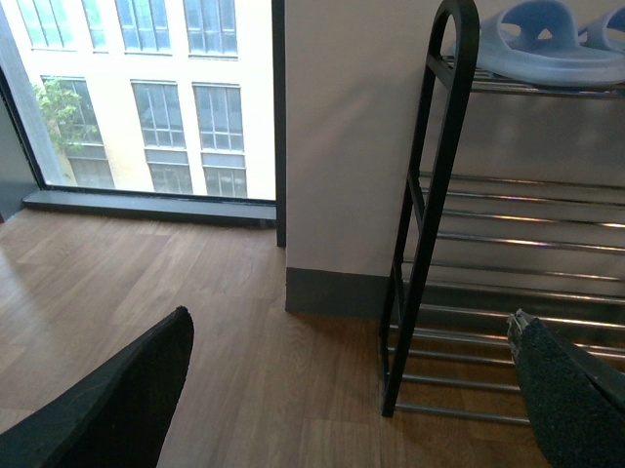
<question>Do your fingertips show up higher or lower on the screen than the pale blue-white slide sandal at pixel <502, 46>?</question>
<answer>lower</answer>
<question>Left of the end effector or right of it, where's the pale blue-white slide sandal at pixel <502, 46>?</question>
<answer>right</answer>
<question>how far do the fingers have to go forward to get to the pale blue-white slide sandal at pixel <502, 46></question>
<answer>34.9 centimeters</answer>
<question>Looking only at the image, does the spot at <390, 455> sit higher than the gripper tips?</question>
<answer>no</answer>
